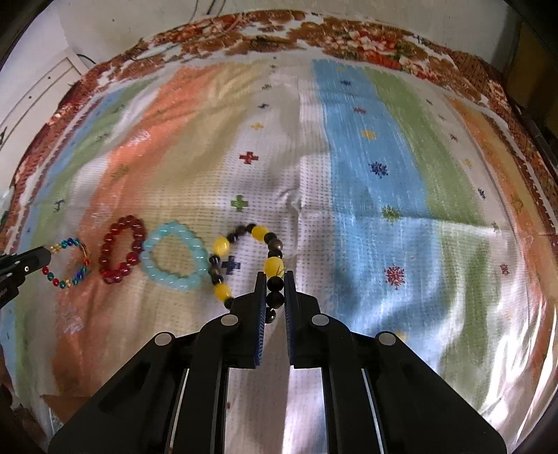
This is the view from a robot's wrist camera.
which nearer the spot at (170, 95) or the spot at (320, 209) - The spot at (320, 209).
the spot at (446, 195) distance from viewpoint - 19.9 cm.
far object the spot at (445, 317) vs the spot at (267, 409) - The spot at (445, 317).
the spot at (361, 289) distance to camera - 15.8 cm.
